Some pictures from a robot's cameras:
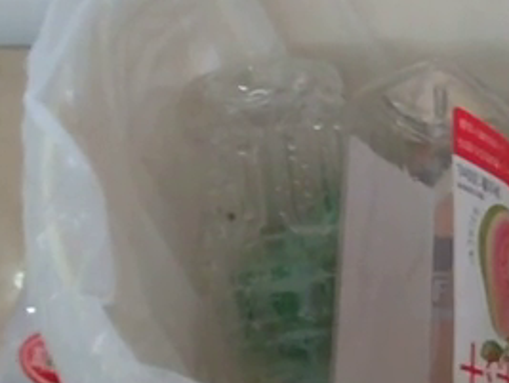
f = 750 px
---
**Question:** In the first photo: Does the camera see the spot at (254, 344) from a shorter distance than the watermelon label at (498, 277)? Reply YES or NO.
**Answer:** NO.

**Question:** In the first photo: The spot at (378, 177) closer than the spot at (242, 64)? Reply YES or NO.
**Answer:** YES.

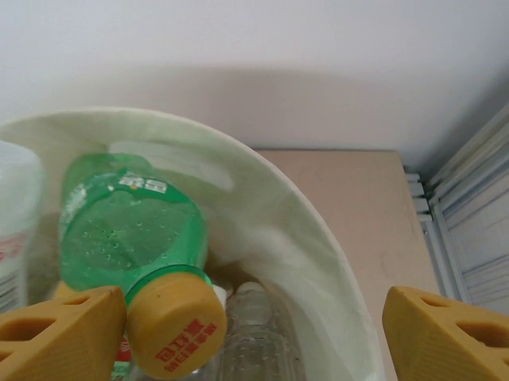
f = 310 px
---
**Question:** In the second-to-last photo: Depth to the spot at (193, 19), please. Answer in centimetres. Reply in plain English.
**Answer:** Roughly 26.6 cm from the viewpoint.

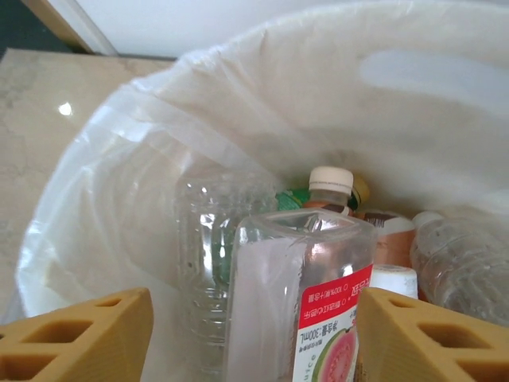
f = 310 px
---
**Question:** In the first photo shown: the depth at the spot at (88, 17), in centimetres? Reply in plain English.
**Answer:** About 22.3 cm from the camera.

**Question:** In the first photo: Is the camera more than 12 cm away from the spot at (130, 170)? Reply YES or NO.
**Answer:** YES.

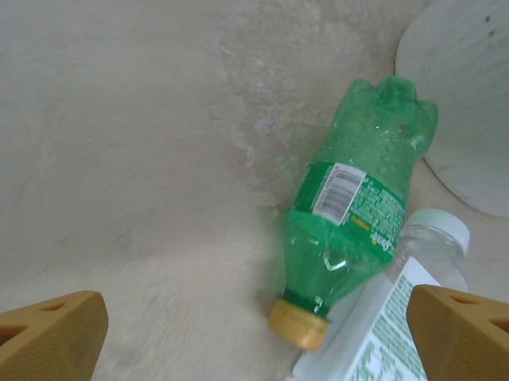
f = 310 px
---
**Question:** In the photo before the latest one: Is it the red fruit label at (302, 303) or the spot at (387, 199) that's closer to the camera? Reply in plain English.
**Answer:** That's the red fruit label at (302, 303).

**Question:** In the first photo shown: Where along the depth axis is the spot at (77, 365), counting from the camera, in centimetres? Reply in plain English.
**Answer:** Around 16.3 cm.

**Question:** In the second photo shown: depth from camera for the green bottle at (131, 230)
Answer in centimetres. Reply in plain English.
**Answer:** 13.1 cm, roughly.

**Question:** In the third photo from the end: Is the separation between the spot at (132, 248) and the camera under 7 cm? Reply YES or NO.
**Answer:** NO.

